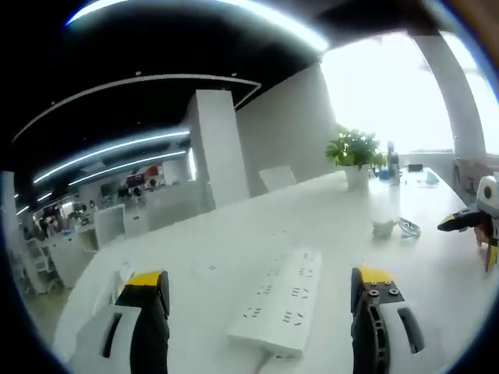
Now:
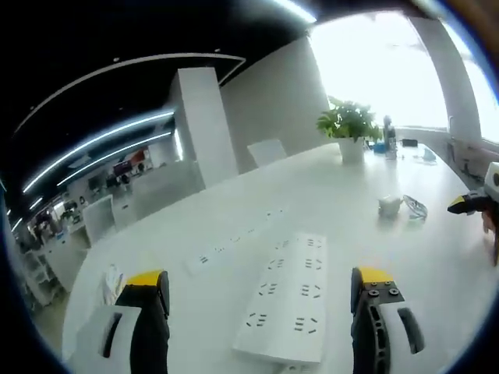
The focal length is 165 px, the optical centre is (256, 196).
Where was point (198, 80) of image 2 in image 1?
[215, 102]
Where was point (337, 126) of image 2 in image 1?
[344, 154]
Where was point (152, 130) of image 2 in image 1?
[167, 147]
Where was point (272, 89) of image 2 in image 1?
[285, 116]
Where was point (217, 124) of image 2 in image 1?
[231, 147]
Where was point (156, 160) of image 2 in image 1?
[169, 178]
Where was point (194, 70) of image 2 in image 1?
[211, 92]
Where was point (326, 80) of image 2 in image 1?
[336, 107]
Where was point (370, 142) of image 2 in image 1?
[376, 170]
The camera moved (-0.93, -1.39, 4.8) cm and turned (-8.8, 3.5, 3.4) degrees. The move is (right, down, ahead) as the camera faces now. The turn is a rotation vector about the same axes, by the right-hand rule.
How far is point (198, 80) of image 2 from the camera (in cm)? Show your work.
Match in image 1: (215, 102)
Lens distortion: too large to triangulate
Depth ≈ 221.8 cm
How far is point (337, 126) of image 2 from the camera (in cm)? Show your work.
Match in image 1: (344, 154)
Lens distortion: too large to triangulate
Depth ≈ 73.4 cm
